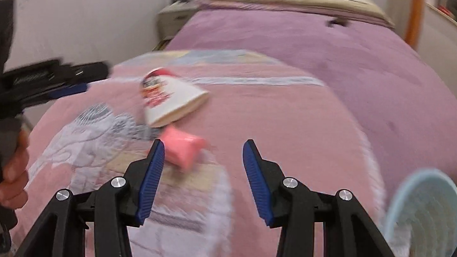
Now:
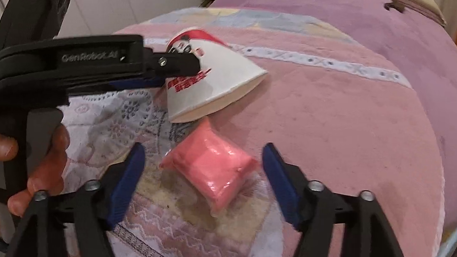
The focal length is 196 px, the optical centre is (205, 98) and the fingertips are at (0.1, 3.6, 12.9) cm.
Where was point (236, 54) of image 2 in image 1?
[188, 83]
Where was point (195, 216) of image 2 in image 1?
[171, 180]
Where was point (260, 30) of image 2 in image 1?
[203, 65]
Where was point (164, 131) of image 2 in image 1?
[146, 136]
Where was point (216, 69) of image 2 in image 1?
[174, 92]
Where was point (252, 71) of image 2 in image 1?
[198, 92]
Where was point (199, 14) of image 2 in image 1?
[158, 57]
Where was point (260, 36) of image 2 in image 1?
[204, 69]
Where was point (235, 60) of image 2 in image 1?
[187, 87]
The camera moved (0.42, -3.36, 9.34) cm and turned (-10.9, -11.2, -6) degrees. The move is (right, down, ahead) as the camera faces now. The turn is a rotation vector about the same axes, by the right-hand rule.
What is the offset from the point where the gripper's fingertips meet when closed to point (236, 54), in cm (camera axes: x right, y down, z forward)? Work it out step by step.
Same point in image 1: (188, 83)
Lens distortion: small
Corrected for the turn = (188, 83) rotated by (10.9, 11.2, 6) degrees = (230, 45)
Shift in y = 45 - 54 = -9 px, too small to triangulate
Depth ≈ 16.8 cm
Right of the camera = (x - centre x) · depth / focal length = (236 - 205) · 16.8 / 196 = 2.7 cm
Down from the camera = (y - centre y) · depth / focal length = (54 - 98) · 16.8 / 196 = -3.8 cm
Offset = (right, down, depth) - fingertips = (2.7, -3.8, 16.8) - (0.1, 3.6, 12.9) = (2.6, -7.4, 3.9) cm
Between the fingers? no
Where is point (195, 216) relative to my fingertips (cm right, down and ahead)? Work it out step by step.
Same point in image 1: (171, 180)
Lens distortion: too large to triangulate
Depth ≈ 11.6 cm
Right of the camera ≈ -0.7 cm
Down from the camera ≈ 8.1 cm
Offset = (right, down, depth) - fingertips = (-0.7, 8.1, 11.6) - (0.1, 3.6, 12.9) = (-0.8, 4.5, -1.3) cm
Between the fingers? no
